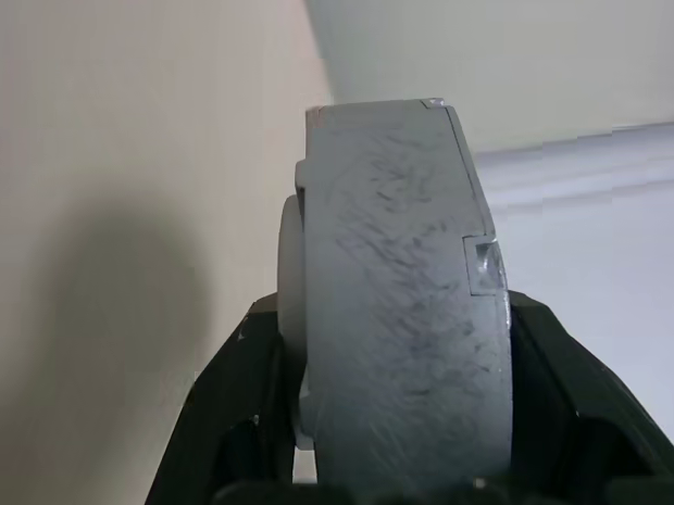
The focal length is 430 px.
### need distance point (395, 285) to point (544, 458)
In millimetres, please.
35 mm

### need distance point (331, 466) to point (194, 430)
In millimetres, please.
21 mm

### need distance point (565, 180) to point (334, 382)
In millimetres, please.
917 mm

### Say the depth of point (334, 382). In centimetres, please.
6.5 cm

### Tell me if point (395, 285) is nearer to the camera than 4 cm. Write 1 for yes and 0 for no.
0

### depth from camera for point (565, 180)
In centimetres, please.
84.6 cm

